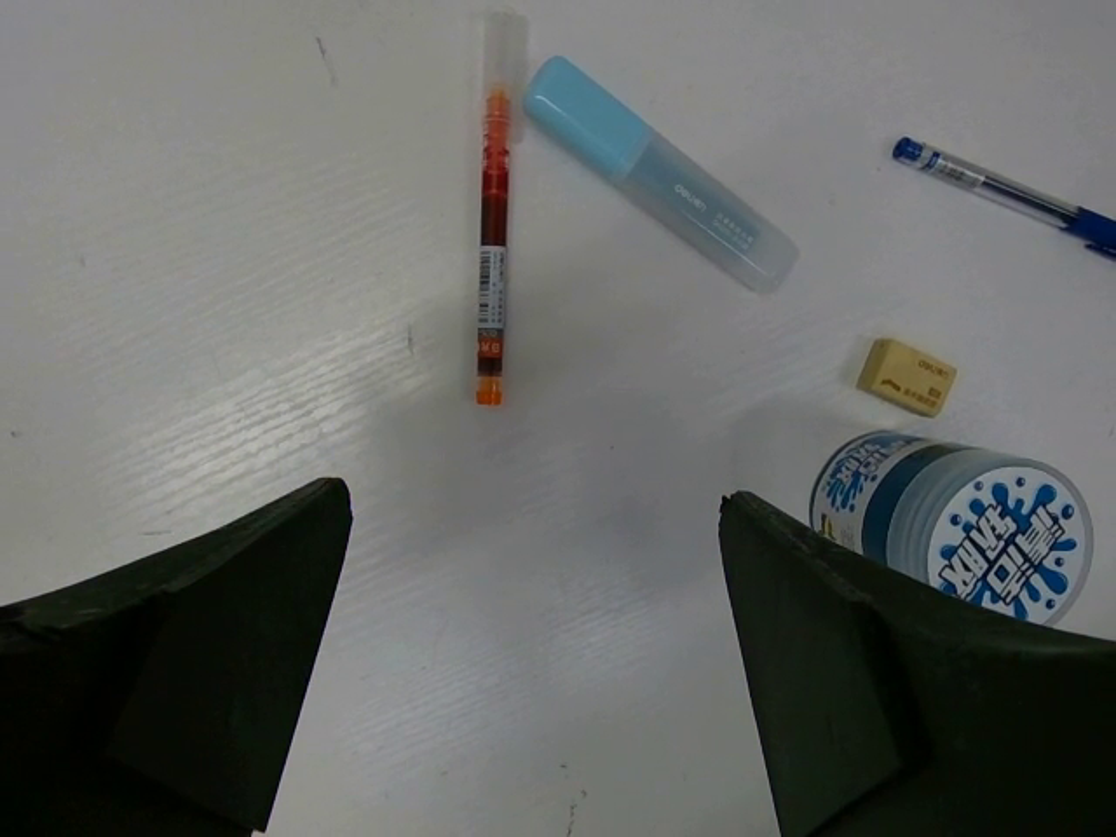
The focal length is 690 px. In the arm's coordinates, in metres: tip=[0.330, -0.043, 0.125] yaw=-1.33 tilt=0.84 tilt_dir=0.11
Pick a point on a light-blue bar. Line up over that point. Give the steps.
Light-blue bar: at (660, 170)
Going straight down, the gripper lands at: (500, 452)
Offset right in the image ≈ 0.058 m
Offset up in the image ≈ 0.104 m
Image right, in the arm's axes = (cos(yaw), sin(yaw)) = (cos(-1.33), sin(-1.33)) = (0.238, -0.971)
Image up, in the arm's axes = (-sin(yaw), cos(yaw)) = (0.971, 0.238)
Move = offset right × image right + offset up × image up = 0.058 × (0.238, -0.971) + 0.104 × (0.971, 0.238) = (0.115, -0.032) m
New position = tip + move = (0.330, -0.043) + (0.115, -0.032) = (0.445, -0.075) m
Length of the move = √(0.115² + (-0.032)²) = 0.119 m
Lined up already (within 0.02 m)? 0.119 ≥ 0.02, so no
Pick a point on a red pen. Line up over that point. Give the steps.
Red pen: at (494, 229)
Going straight down, the gripper lands at: (500, 452)
Offset right in the image ≈ -0.003 m
Offset up in the image ≈ 0.082 m
Image right, in the arm's axes = (cos(yaw), sin(yaw)) = (cos(-1.33), sin(-1.33)) = (0.238, -0.971)
Image up, in the arm's axes = (-sin(yaw), cos(yaw)) = (0.971, 0.238)
Move = offset right × image right + offset up × image up = -0.003 × (0.238, -0.971) + 0.082 × (0.971, 0.238) = (0.079, 0.022) m
New position = tip + move = (0.330, -0.043) + (0.079, 0.022) = (0.409, -0.021) m
Length of the move = √(0.079² + 0.022²) = 0.082 m
Lined up already (within 0.02 m)? 0.082 ≥ 0.02, so no
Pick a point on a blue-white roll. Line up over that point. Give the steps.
Blue-white roll: at (968, 525)
Going straight down, the gripper lands at: (500, 452)
Offset right in the image ≈ 0.147 m
Offset up in the image ≈ -0.019 m
Image right, in the arm's axes = (cos(yaw), sin(yaw)) = (cos(-1.33), sin(-1.33)) = (0.238, -0.971)
Image up, in the arm's axes = (-sin(yaw), cos(yaw)) = (0.971, 0.238)
Move = offset right × image right + offset up × image up = 0.147 × (0.238, -0.971) + (-0.019) × (0.971, 0.238) = (0.017, -0.147) m
New position = tip + move = (0.330, -0.043) + (0.017, -0.147) = (0.347, -0.190) m
Length of the move = √(0.017² + (-0.147)²) = 0.148 m
Lined up already (within 0.02 m)? 0.148 ≥ 0.02, so no
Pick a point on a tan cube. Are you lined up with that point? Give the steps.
Tan cube: at (911, 377)
Going straight down, the gripper lands at: (500, 452)
Offset right in the image ≈ 0.164 m
Offset up in the image ≈ 0.031 m
Image right, in the arm's axes = (cos(yaw), sin(yaw)) = (cos(-1.33), sin(-1.33)) = (0.238, -0.971)
Image up, in the arm's axes = (-sin(yaw), cos(yaw)) = (0.971, 0.238)
Move = offset right × image right + offset up × image up = 0.164 × (0.238, -0.971) + 0.031 × (0.971, 0.238) = (0.069, -0.152) m
New position = tip + move = (0.330, -0.043) + (0.069, -0.152) = (0.399, -0.195) m
Length of the move = √(0.069² + (-0.152)²) = 0.167 m
Lined up (within 0.02 m)? 0.167 ≥ 0.02, so no
